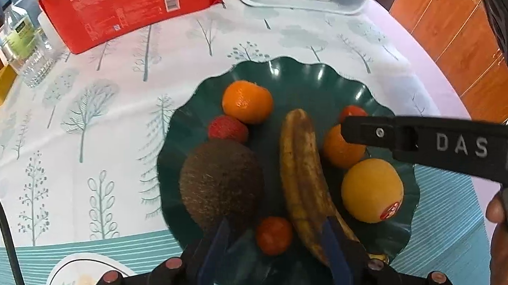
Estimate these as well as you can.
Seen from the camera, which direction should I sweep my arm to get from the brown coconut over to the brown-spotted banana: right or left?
right
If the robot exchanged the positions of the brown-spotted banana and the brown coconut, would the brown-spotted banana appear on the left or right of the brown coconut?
left
